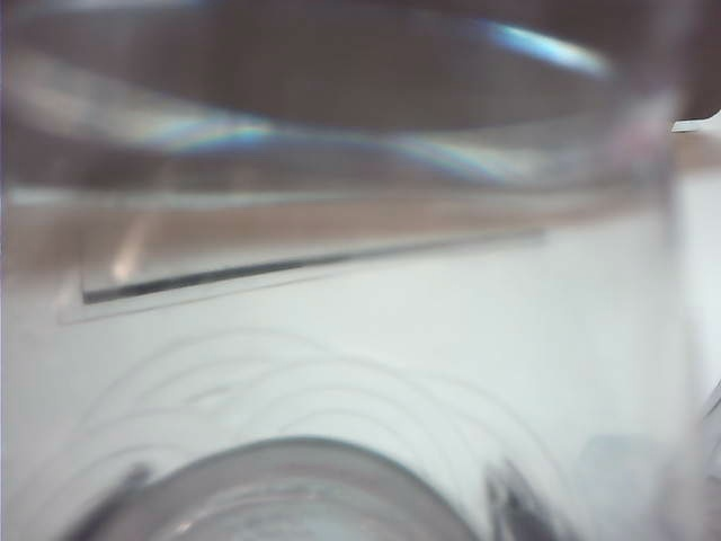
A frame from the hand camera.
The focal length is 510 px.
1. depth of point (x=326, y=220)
I'd say 0.395 m.
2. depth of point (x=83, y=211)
I'd say 0.364 m.
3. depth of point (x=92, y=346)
I'd say 0.273 m.
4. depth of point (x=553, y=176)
I'd say 0.526 m.
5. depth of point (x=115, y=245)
I'd say 0.339 m.
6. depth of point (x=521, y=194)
I'd say 0.485 m.
